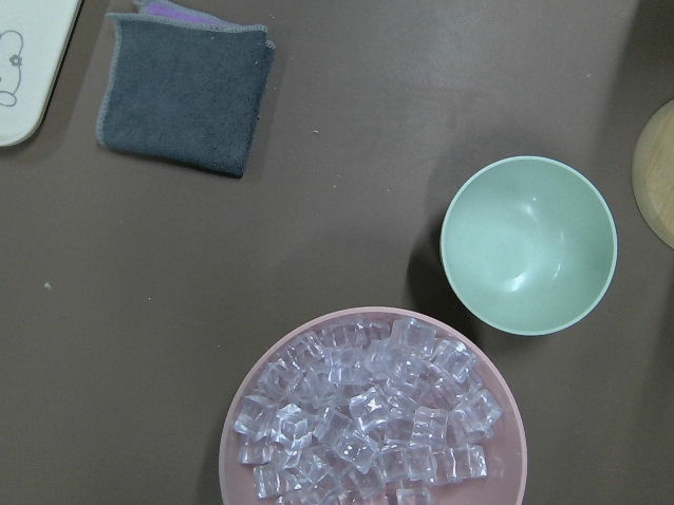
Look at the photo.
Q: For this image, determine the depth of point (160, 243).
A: Approximately 40.9 centimetres.
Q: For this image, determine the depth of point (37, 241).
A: Approximately 40.5 centimetres.
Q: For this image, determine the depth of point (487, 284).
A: Approximately 40.8 centimetres.
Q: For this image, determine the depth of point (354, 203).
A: Approximately 41.7 centimetres.
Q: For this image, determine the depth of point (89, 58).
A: Approximately 41.3 centimetres.
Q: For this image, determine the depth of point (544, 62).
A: Approximately 42.9 centimetres.
